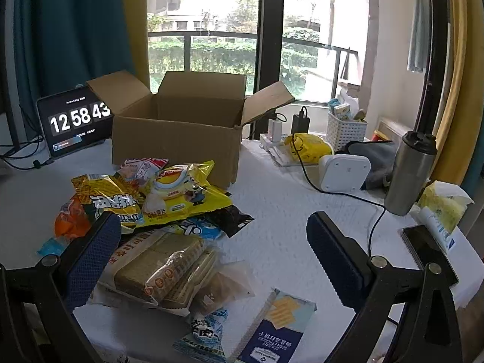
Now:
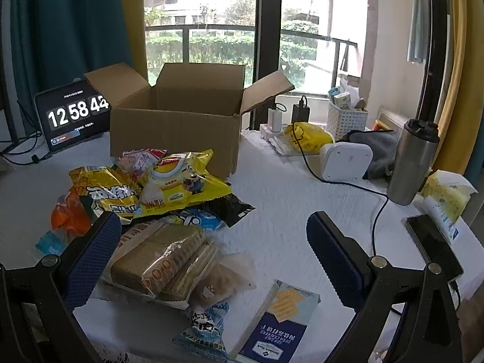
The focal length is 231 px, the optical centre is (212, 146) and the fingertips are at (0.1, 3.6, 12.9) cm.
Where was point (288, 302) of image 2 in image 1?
[285, 310]
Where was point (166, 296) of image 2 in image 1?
[168, 303]
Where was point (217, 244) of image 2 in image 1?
[217, 253]
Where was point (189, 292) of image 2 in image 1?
[190, 300]
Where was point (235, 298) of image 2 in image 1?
[233, 306]
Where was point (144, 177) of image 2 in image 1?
[146, 187]
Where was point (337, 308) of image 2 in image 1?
[334, 314]
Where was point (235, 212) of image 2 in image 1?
[235, 222]
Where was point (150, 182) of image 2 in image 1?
[153, 193]
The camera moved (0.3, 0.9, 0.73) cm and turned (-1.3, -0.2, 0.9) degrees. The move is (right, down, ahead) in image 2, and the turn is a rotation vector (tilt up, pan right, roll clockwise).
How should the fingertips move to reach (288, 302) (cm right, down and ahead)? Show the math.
In image 1: (285, 310)
Lens distortion: too large to triangulate
Depth ≈ 20.3 cm
Right of the camera ≈ 8.4 cm
Down from the camera ≈ 17.4 cm
From the fingertips = (right, down, depth) - fingertips = (8.4, 17.4, 20.3) - (0.1, 3.6, 12.9) = (8.3, 13.8, 7.4) cm
Between the fingers? no
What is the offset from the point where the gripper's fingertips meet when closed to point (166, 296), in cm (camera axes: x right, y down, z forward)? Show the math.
In image 1: (168, 303)
Lens distortion: too large to triangulate
Depth ≈ 18.3 cm
Right of the camera ≈ -4.4 cm
Down from the camera ≈ 14.3 cm
From the fingertips = (right, down, depth) - fingertips = (-4.4, 14.3, 18.3) - (0.1, 3.6, 12.9) = (-4.5, 10.7, 5.4) cm
Between the fingers? no
